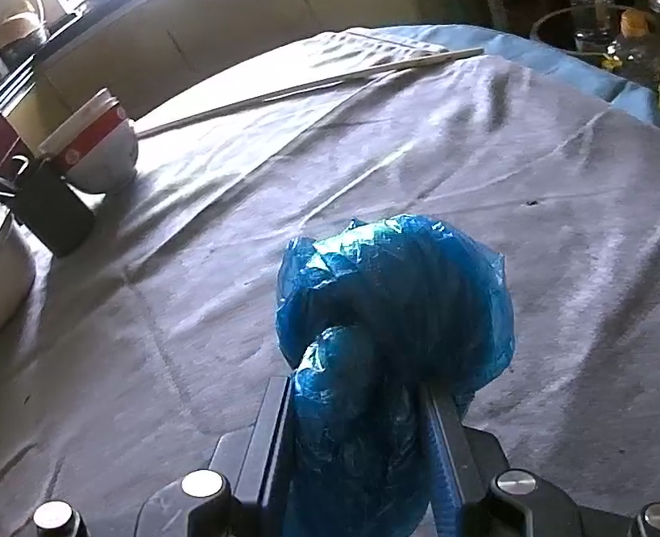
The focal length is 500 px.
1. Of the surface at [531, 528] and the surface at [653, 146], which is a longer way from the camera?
surface at [653, 146]
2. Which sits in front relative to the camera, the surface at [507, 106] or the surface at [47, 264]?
surface at [507, 106]
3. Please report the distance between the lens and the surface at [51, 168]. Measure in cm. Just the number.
50.5
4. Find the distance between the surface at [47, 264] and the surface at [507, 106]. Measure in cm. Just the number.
53.9
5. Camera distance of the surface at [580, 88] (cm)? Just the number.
35.1
